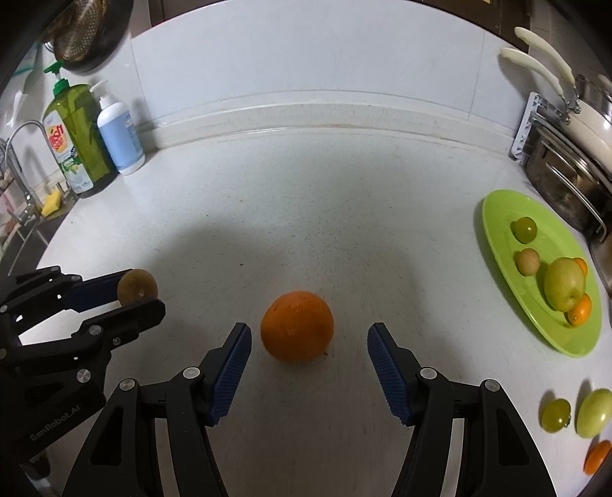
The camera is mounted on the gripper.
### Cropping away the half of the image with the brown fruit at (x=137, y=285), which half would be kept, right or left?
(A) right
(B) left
A

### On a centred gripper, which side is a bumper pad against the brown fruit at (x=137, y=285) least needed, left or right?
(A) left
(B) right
B

